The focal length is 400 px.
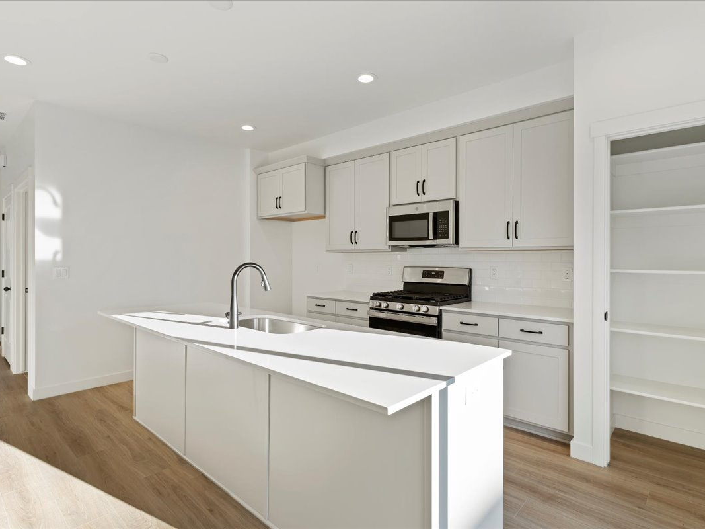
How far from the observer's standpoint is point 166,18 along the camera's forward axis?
2.42 meters

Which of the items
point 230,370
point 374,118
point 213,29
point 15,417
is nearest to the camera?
point 230,370

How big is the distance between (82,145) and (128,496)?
334 cm

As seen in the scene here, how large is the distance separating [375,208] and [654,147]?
2286mm

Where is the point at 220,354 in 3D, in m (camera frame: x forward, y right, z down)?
(1.86, -0.60, 0.41)

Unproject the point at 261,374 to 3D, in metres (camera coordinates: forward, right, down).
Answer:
(1.91, -0.43, 0.52)

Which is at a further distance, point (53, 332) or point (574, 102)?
point (53, 332)

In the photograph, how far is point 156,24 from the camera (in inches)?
97.6

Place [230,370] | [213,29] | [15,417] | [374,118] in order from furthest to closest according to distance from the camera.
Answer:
[374,118], [15,417], [213,29], [230,370]

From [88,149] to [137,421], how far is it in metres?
2.67

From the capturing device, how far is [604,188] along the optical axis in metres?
2.43

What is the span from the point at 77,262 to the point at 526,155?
164 inches

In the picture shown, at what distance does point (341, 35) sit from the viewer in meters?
2.61

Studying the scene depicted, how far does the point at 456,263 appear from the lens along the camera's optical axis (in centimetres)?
383

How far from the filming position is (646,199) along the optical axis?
281cm

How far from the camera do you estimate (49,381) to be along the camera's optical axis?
380 cm

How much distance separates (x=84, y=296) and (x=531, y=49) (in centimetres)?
444

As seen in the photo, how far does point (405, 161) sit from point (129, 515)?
3284 millimetres

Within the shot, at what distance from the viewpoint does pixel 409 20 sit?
2440 millimetres

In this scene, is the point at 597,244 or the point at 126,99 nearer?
the point at 597,244

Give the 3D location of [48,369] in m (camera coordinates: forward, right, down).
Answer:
(3.79, -2.83, 0.98)

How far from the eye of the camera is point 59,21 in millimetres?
2468

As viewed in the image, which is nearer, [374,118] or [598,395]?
[598,395]
